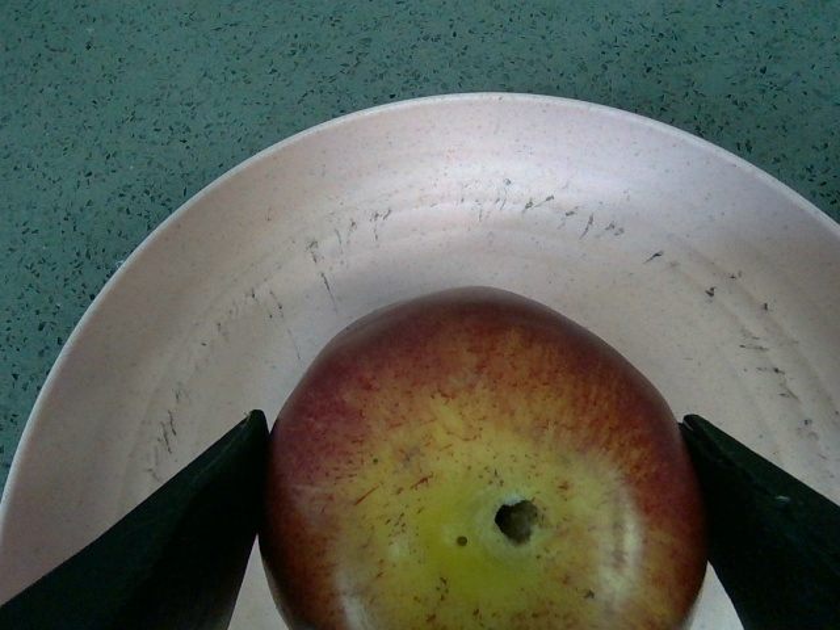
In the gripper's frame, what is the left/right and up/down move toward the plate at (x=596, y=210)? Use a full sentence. Lining up the fingers on the plate means moving them 44 mm to the right and 20 mm up.
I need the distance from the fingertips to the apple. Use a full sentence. The distance separating the apple from the fingertips is 33 mm.
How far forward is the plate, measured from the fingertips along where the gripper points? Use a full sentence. Along where the gripper points, the separation between its tips and the plate is 75 mm.
